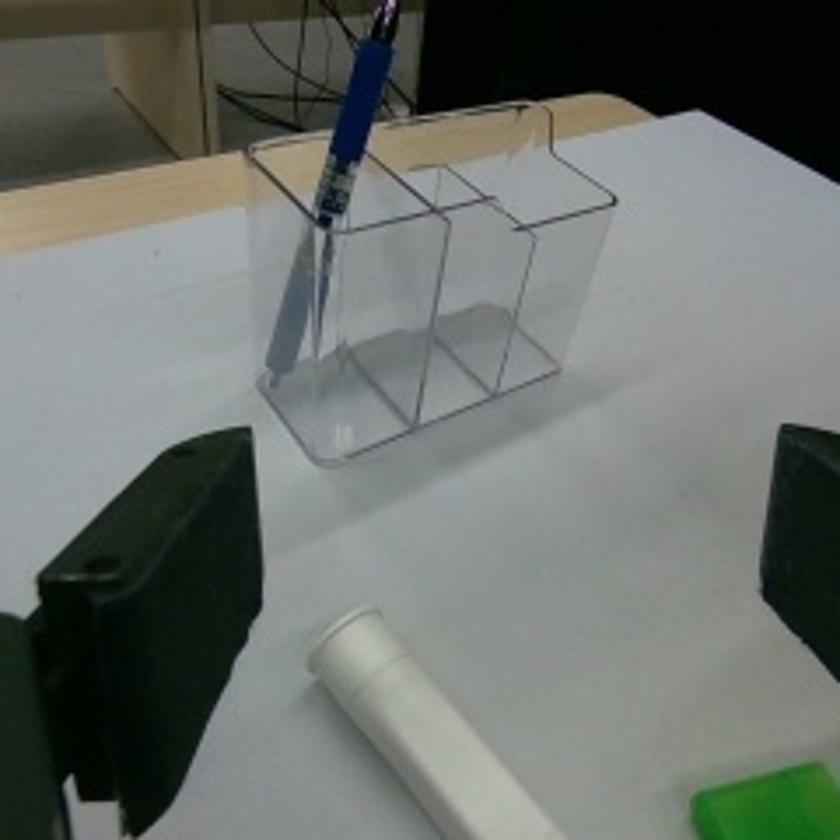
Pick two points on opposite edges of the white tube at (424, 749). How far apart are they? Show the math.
Actual span: about 2.1 cm
Endpoints: (399, 771), (463, 717)
Span in the image = sqrt((463 - 399)^2 + (771 - 717)^2) = 84 px
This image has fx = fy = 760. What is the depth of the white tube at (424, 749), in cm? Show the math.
Depth = focal length * actual span / span in the image = 760 * 2.1 / 84 = 19.0 cm
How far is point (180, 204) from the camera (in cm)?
44.3
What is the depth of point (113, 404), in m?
0.294
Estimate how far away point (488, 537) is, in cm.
27.4
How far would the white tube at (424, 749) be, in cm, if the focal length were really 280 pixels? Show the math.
Depth = focal length * actual span / span in the image = 280 * 2.1 / 84 = 7.0 cm
